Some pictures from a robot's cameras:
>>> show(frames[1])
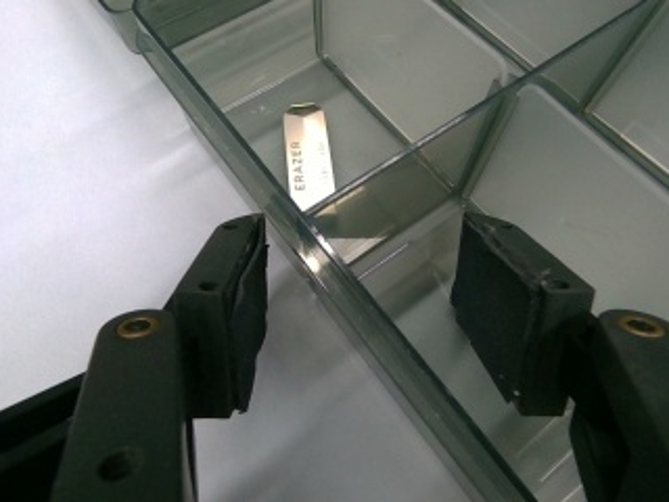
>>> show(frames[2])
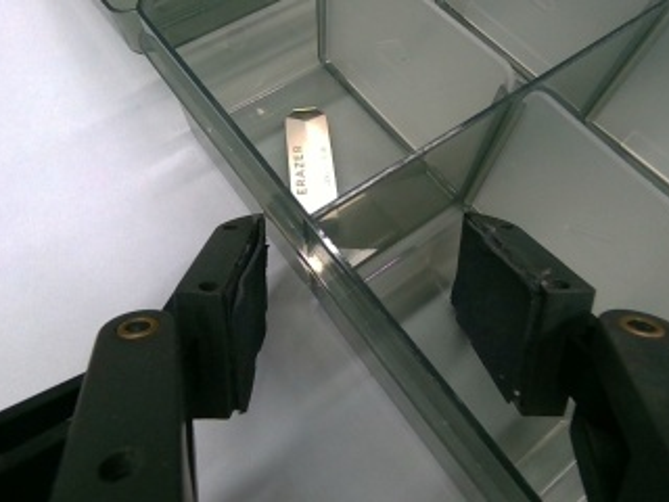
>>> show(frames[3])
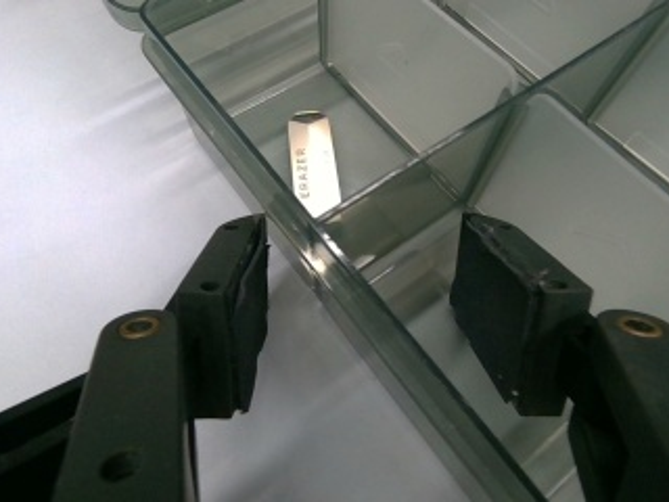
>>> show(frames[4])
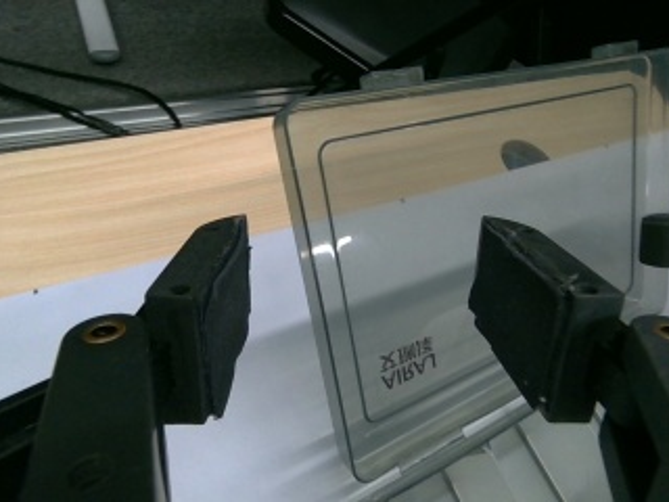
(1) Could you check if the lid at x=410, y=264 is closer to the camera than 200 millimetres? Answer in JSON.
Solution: {"result": true}
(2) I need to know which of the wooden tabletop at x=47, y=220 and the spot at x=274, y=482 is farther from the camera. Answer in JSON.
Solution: {"result": "wooden tabletop at x=47, y=220"}
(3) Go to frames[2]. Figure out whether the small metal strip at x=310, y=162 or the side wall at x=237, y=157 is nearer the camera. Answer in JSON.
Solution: {"result": "side wall"}
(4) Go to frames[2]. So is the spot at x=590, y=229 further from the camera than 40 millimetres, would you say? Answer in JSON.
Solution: {"result": true}
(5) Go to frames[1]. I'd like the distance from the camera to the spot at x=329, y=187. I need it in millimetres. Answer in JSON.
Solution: {"result_mm": 117}
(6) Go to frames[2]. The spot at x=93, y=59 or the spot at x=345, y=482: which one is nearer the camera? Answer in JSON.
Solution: {"result": "spot at x=345, y=482"}
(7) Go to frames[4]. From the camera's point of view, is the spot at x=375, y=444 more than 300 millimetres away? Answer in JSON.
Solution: {"result": false}
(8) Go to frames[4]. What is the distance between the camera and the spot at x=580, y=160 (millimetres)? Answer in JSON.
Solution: {"result_mm": 197}
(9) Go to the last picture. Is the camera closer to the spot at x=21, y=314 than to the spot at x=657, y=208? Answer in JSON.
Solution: {"result": true}
